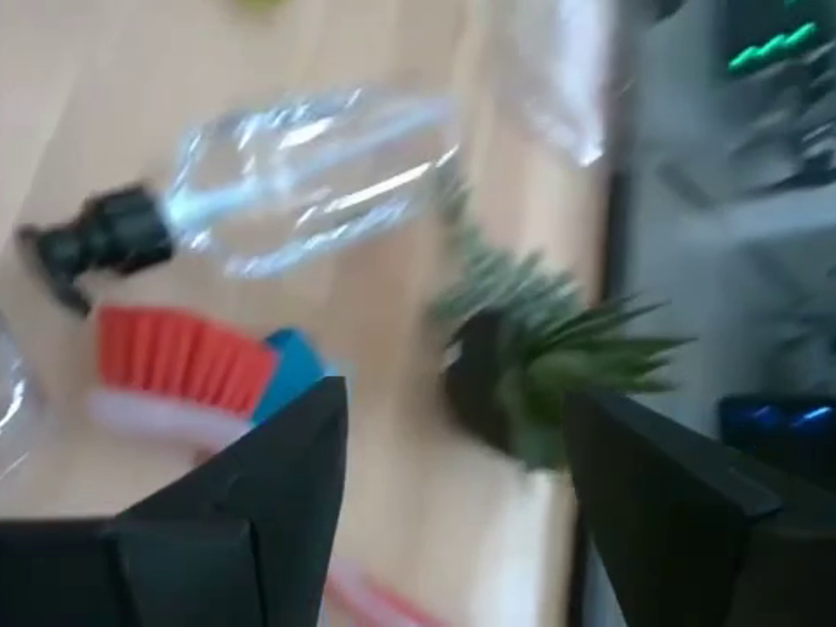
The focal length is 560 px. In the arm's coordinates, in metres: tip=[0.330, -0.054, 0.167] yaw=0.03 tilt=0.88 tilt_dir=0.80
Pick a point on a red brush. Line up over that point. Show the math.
Red brush: at (175, 356)
Spot straight below the gripper: (183, 418)
Error right in the picture ≈ -0.009 m
Error up in the picture ≈ 0.021 m
Picture right, in the arm's axes = (cos(yaw), sin(yaw)) = (cos(0.03), sin(0.03)) = (1.000, 0.030)
Picture up, in the arm's axes = (-sin(yaw), cos(yaw)) = (-0.030, 1.000)
Move = error right · picture right + error up · picture up = -0.009 · (1.000, 0.030) + 0.021 · (-0.030, 1.000) = (-0.010, 0.021) m
Target = tip + move = (0.330, -0.054) + (-0.010, 0.021) = (0.320, -0.033) m
Length of the move = √((-0.010)² + 0.021²) = 0.023 m
Lined up before moving (within 0.02 m)? 0.023 ≥ 0.02, so no
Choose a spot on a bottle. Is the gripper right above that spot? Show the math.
Bottle: at (307, 173)
Spot straight below the gripper: (183, 418)
Error right in the picture ≈ 0.066 m
Error up in the picture ≈ 0.129 m
Picture right, in the arm's axes = (cos(yaw), sin(yaw)) = (cos(0.03), sin(0.03)) = (1.000, 0.030)
Picture up, in the arm's axes = (-sin(yaw), cos(yaw)) = (-0.030, 1.000)
Move = error right · picture right + error up · picture up = 0.066 · (1.000, 0.030) + 0.129 · (-0.030, 1.000) = (0.062, 0.131) m
Target = tip + move = (0.330, -0.054) + (0.062, 0.131) = (0.392, 0.077) m
Length of the move = √(0.062² + 0.131²) = 0.145 m
Lined up (within 0.02 m)? 0.145 ≥ 0.02, so no
